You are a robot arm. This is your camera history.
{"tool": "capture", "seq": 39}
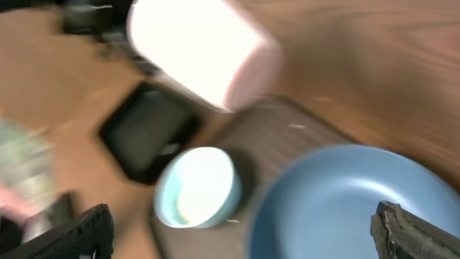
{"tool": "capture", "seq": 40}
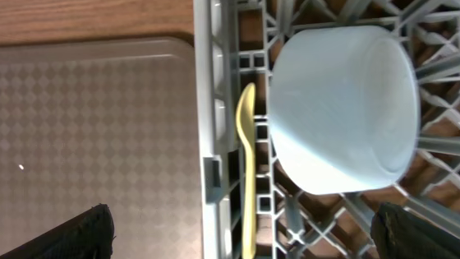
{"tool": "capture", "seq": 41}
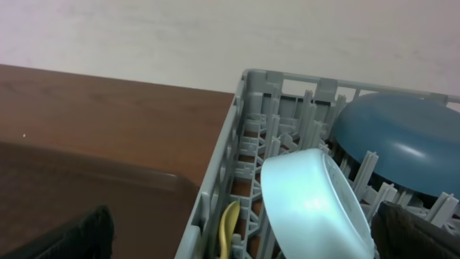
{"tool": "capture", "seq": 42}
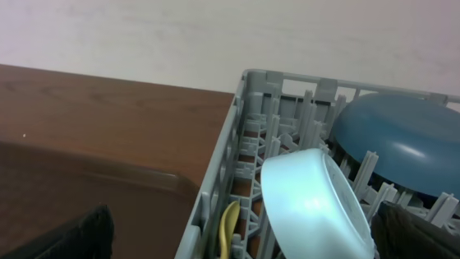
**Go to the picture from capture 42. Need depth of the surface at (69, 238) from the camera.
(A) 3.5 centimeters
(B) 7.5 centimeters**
B

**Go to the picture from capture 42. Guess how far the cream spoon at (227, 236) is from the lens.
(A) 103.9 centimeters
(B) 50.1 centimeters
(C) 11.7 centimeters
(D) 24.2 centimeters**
D

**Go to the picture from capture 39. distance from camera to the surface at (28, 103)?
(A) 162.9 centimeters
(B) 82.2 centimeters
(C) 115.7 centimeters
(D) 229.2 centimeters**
B

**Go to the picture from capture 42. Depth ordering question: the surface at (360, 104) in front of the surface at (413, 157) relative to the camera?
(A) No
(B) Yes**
A

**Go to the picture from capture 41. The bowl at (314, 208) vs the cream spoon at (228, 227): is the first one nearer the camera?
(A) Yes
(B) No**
A

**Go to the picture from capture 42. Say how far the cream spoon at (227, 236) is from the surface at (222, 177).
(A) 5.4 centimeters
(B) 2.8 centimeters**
A

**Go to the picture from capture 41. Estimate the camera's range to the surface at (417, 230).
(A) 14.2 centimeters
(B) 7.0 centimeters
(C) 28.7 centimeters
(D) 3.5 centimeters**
B

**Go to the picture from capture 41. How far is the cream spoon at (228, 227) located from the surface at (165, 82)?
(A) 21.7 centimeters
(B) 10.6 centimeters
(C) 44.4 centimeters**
C

